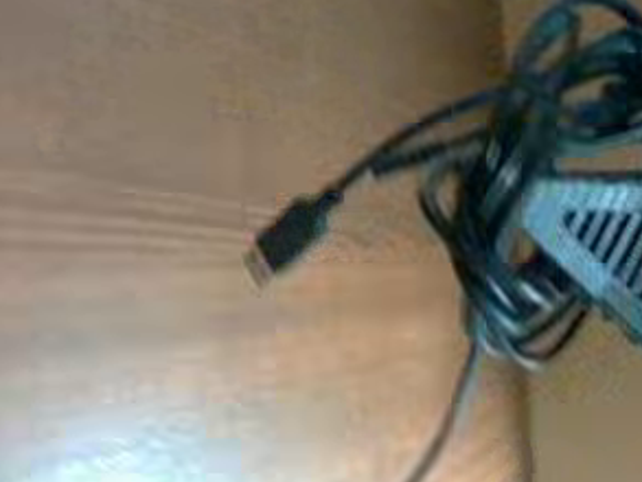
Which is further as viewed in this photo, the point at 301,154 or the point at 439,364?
the point at 439,364

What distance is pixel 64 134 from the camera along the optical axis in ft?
1.230

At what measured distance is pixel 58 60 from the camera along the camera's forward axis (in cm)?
37.5

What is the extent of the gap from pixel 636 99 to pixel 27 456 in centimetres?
30.8

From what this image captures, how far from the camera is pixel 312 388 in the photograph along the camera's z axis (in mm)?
543

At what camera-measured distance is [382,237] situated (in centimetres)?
64.8

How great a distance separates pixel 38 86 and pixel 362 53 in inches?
13.54

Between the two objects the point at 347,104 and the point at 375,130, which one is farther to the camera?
the point at 375,130

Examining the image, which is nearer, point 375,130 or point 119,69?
point 119,69

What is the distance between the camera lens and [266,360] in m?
0.499

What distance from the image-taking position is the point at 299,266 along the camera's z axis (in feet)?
1.761

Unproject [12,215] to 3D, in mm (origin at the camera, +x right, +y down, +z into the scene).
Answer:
(-148, -12, 347)

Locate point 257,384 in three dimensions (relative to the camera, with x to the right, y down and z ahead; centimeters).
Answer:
(-4.3, 9.8, 48.9)

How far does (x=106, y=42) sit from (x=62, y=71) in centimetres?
3.7

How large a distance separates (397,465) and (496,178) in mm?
497

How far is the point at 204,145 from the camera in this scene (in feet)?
1.514

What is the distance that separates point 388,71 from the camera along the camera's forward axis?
0.685 metres

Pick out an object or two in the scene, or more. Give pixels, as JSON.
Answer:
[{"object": "free plug", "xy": [283, 246]}]
